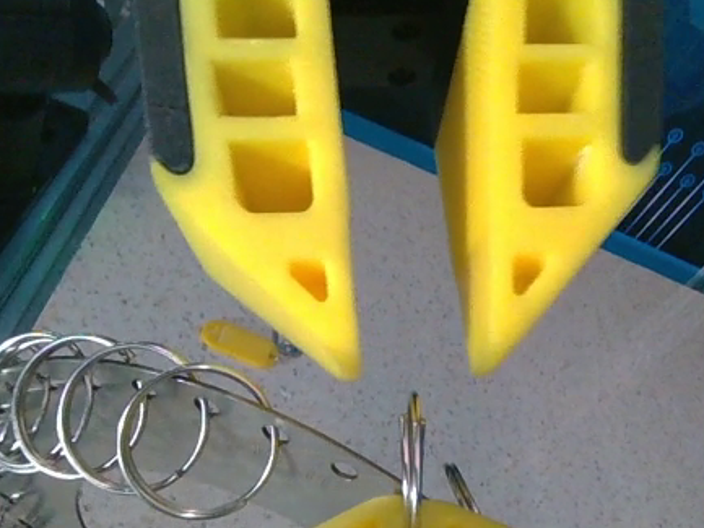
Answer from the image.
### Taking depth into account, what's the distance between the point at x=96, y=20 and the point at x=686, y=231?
728 mm

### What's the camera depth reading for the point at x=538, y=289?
90 mm

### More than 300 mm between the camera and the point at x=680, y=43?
yep

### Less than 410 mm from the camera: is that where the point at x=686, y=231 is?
nope

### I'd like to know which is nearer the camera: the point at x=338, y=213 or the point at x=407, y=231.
the point at x=338, y=213

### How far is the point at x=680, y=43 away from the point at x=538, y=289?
680 mm

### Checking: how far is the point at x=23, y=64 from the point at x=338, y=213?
290 mm

